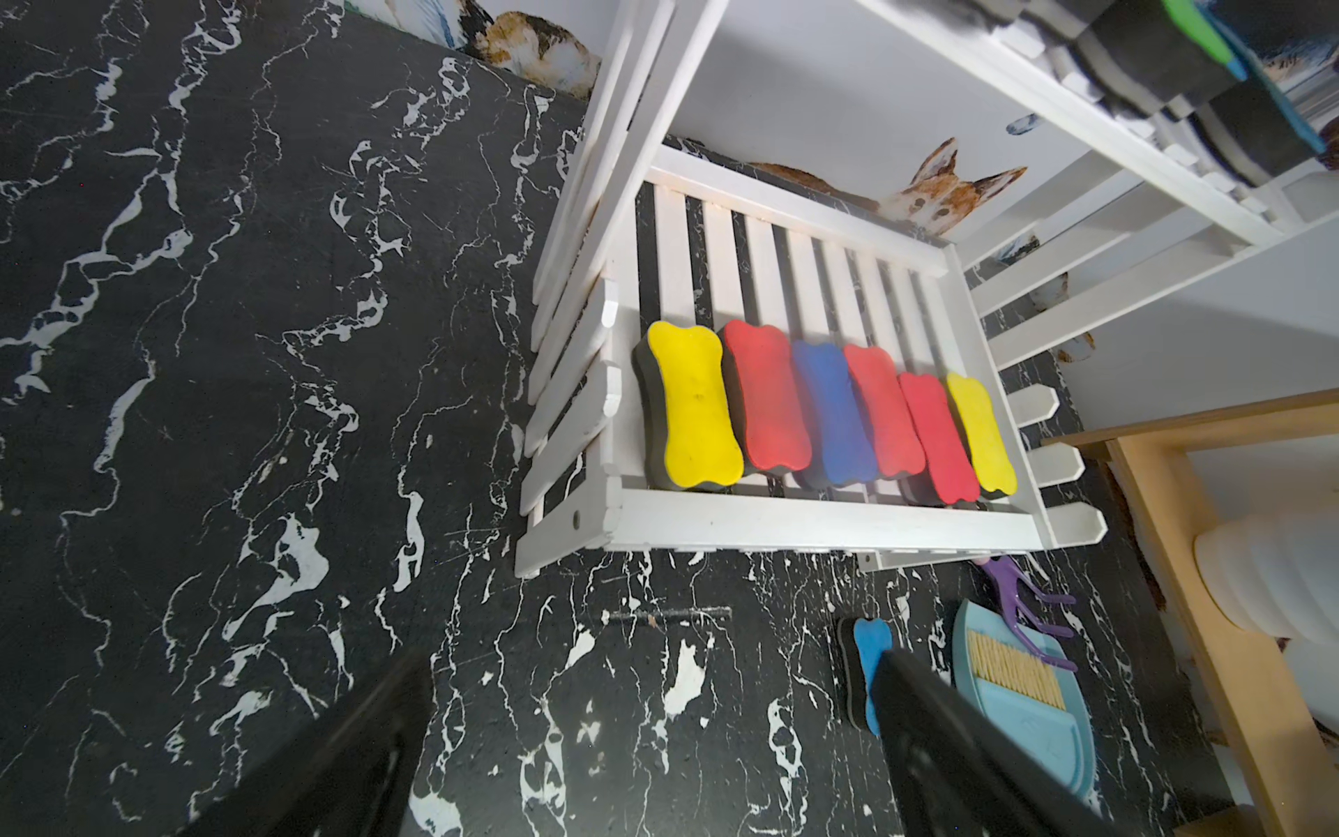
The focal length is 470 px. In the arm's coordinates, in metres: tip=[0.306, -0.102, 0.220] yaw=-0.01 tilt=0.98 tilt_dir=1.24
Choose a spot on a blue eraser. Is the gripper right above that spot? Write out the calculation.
Blue eraser: at (844, 451)
Going straight down, the gripper lands at: (500, 654)
Error right in the picture ≈ 0.125 m
Error up in the picture ≈ 0.082 m
Picture right, in the arm's axes = (cos(yaw), sin(yaw)) = (cos(-0.01), sin(-0.01)) = (1.000, -0.010)
Picture up, in the arm's axes = (-sin(yaw), cos(yaw)) = (0.010, 1.000)
Move = error right × picture right + error up × picture up = 0.125 × (1.000, -0.010) + 0.082 × (0.010, 1.000) = (0.126, 0.081) m
Target = tip + move = (0.306, -0.102) + (0.126, 0.081) = (0.432, -0.021) m
Distance to move = √(0.126² + 0.081²) = 0.150 m
Lined up (within 0.02 m)? 0.150 ≥ 0.02, so no
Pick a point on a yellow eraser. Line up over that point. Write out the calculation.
Yellow eraser: at (992, 466)
Going straight down, the gripper lands at: (500, 654)
Error right in the picture ≈ 0.242 m
Error up in the picture ≈ 0.091 m
Picture right, in the arm's axes = (cos(yaw), sin(yaw)) = (cos(-0.01), sin(-0.01)) = (1.000, -0.010)
Picture up, in the arm's axes = (-sin(yaw), cos(yaw)) = (0.010, 1.000)
Move = error right × picture right + error up × picture up = 0.242 × (1.000, -0.010) + 0.091 × (0.010, 1.000) = (0.243, 0.089) m
Target = tip + move = (0.306, -0.102) + (0.243, 0.089) = (0.549, -0.013) m
Distance to move = √(0.243² + 0.089²) = 0.259 m
Lined up before moving (within 0.02 m)? 0.259 ≥ 0.02, so no
